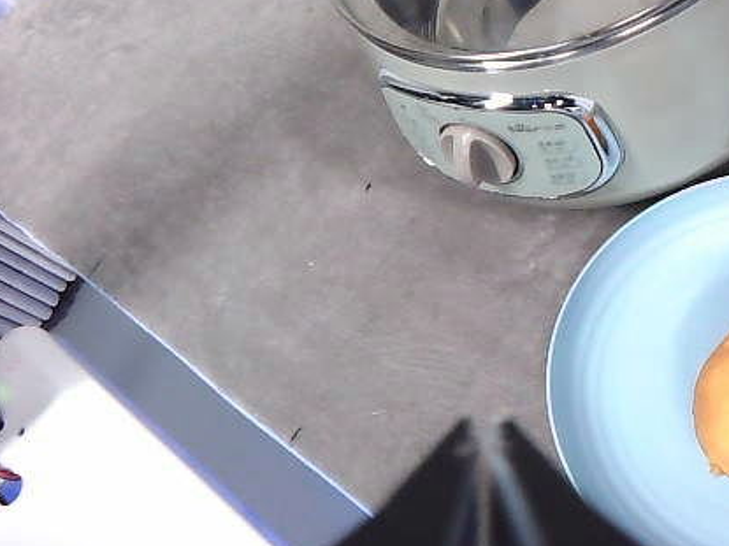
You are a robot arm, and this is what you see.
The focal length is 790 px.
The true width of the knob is 3.9 centimeters.
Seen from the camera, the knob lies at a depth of 36.7 centimeters.
